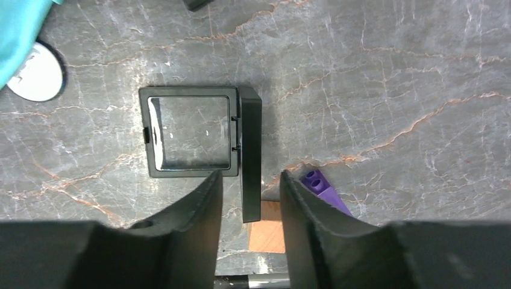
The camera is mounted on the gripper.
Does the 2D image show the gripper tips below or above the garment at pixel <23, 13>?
below
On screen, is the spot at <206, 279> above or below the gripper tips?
below
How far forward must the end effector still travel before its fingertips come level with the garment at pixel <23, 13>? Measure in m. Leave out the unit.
0.087
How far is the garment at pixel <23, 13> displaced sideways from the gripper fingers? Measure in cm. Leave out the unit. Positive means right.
-14.4
